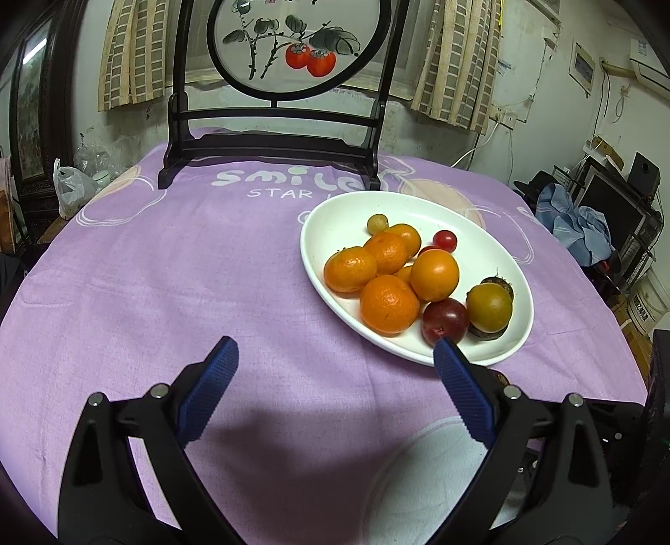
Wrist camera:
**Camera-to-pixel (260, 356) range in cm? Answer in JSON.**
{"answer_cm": 16.5}

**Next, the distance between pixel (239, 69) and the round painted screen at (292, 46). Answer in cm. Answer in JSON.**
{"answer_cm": 9.8}

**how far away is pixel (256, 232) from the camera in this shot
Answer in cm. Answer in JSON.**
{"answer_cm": 26.2}

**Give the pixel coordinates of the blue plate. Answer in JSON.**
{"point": null}

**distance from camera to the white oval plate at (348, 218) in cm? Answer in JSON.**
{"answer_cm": 28.8}

